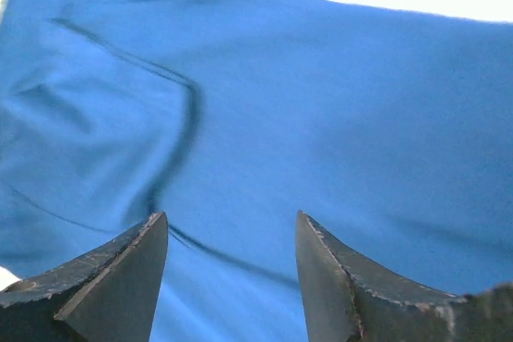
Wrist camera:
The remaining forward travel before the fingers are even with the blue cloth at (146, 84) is 6 inches.
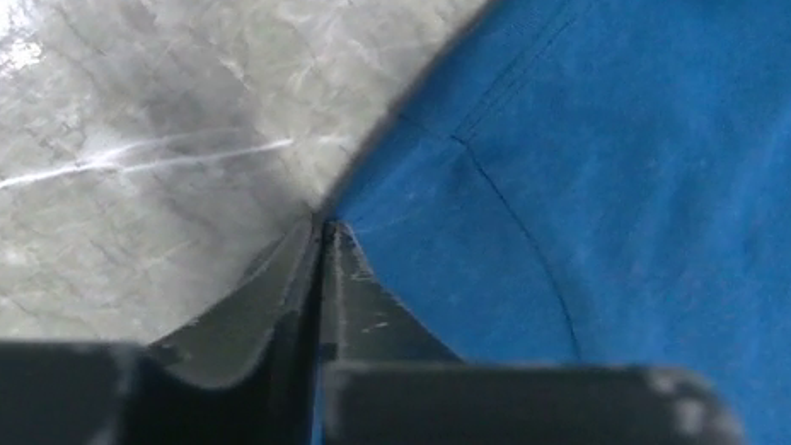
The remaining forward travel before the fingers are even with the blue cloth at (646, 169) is 1 inch.
